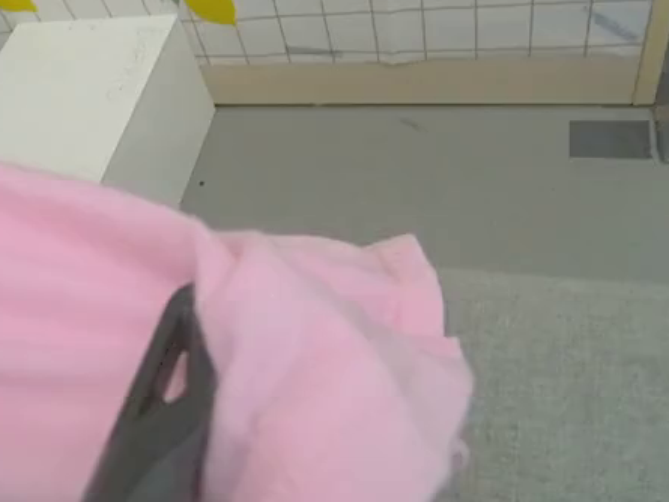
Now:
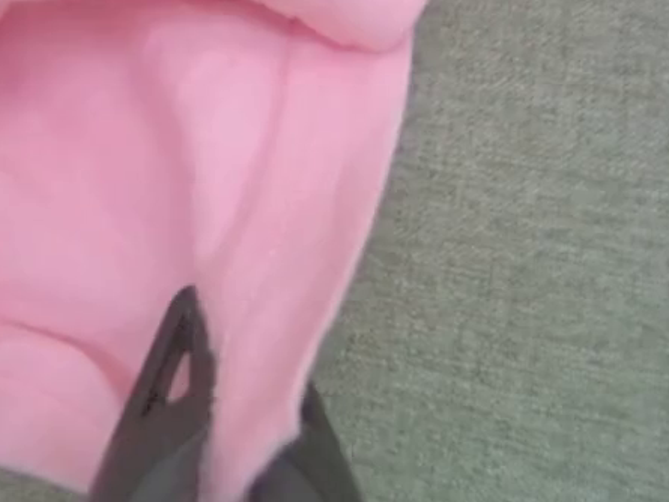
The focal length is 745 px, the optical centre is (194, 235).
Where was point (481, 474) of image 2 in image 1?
out of view
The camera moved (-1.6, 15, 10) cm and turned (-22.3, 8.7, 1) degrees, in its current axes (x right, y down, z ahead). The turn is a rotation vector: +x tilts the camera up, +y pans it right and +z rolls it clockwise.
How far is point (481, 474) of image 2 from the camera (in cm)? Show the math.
Match in image 1: out of view, so can't triangulate
Depth by eye ≈ 10.4 cm
